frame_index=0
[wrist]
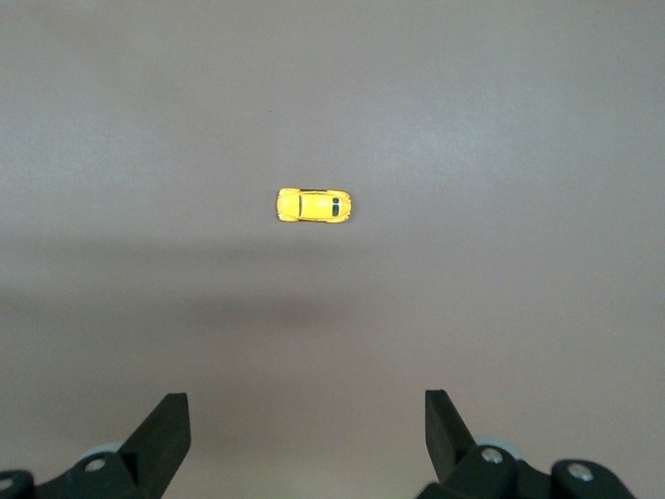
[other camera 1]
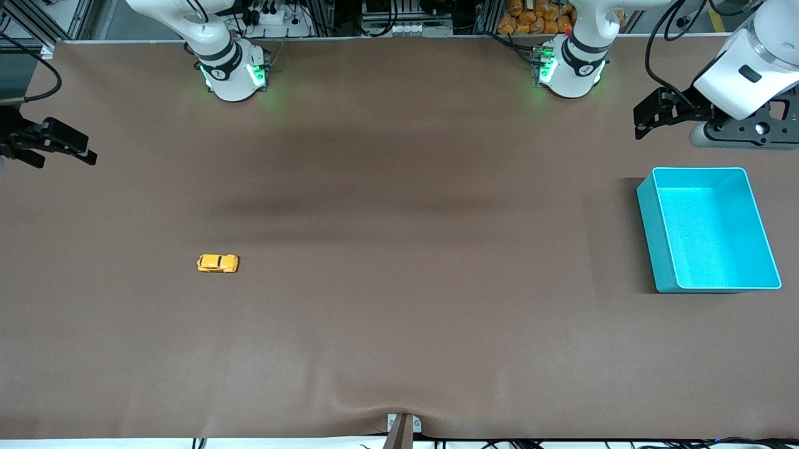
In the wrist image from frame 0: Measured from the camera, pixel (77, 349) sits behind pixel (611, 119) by 4.1 in.
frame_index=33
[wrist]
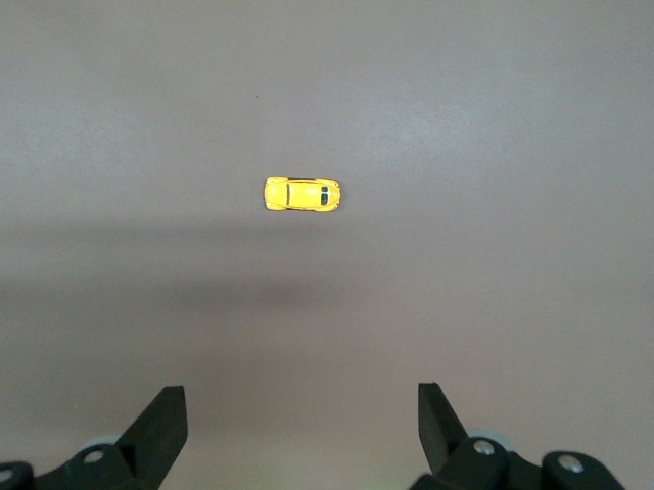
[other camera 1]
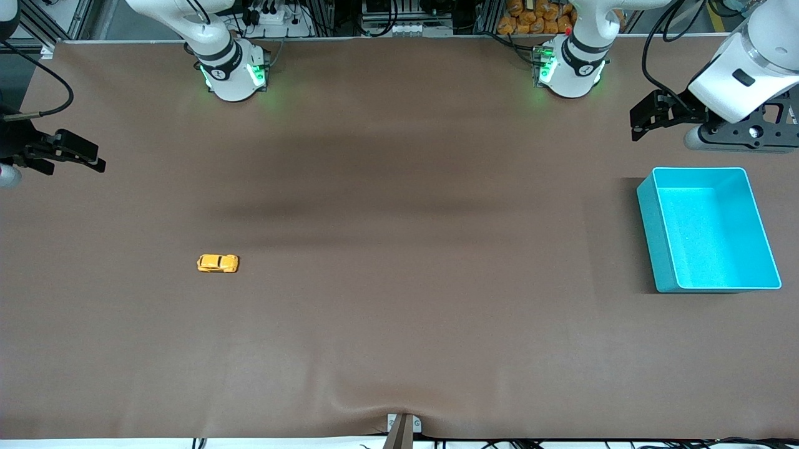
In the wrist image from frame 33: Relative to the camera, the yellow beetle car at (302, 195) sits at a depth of 21.0 in.
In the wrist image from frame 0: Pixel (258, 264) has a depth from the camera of 24.1 in.
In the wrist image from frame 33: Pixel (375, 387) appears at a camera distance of 24.2 in.
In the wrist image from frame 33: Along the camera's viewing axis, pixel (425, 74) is 20.9 in out.
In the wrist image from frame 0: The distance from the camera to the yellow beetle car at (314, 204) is 21.9 in.
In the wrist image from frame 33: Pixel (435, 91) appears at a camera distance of 21.0 in.
